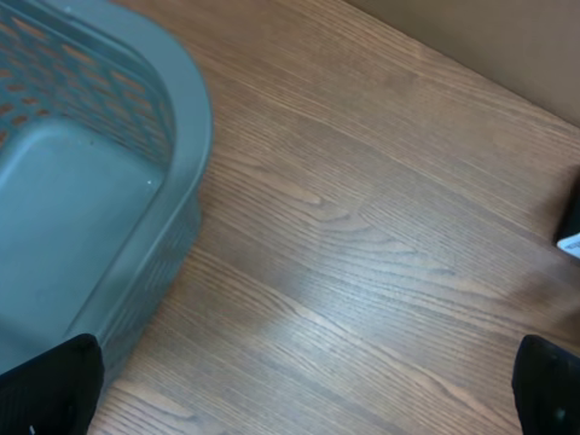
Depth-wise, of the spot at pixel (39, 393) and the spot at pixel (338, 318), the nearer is the spot at pixel (39, 393).
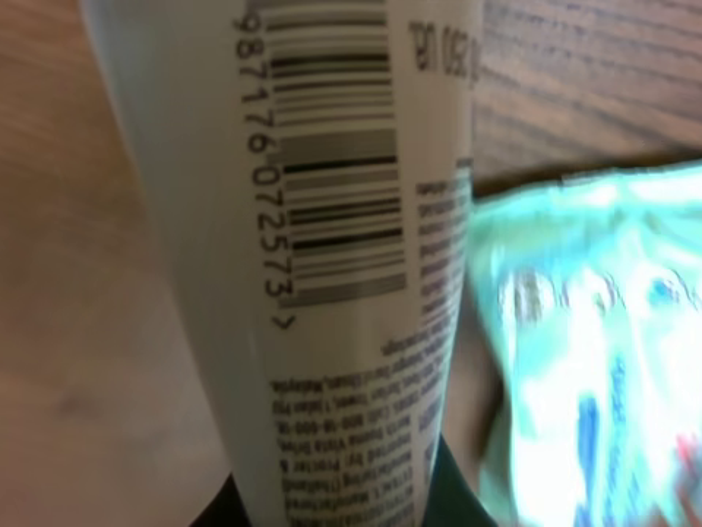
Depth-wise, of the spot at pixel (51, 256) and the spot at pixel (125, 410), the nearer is the spot at pixel (51, 256).
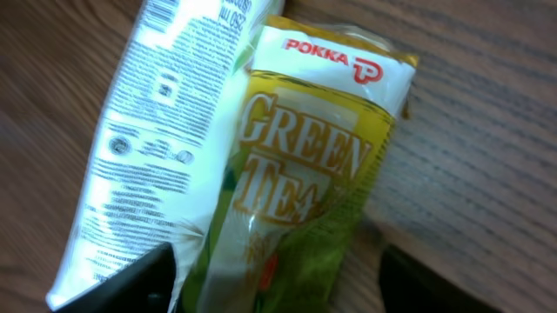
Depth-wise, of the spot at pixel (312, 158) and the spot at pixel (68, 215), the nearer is the spot at pixel (312, 158).
